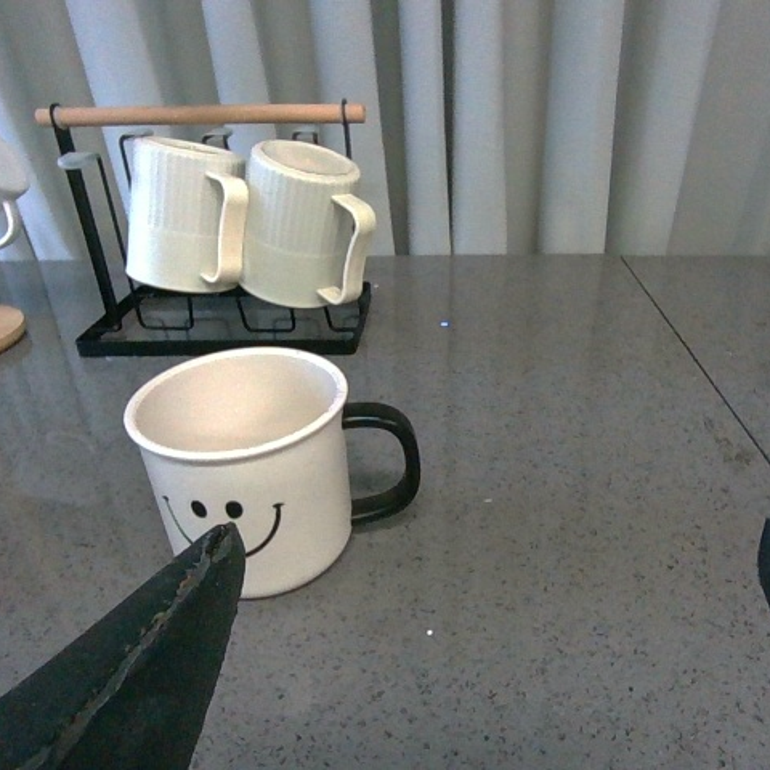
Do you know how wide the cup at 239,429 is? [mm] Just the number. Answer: 116
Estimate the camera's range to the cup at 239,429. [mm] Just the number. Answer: 327
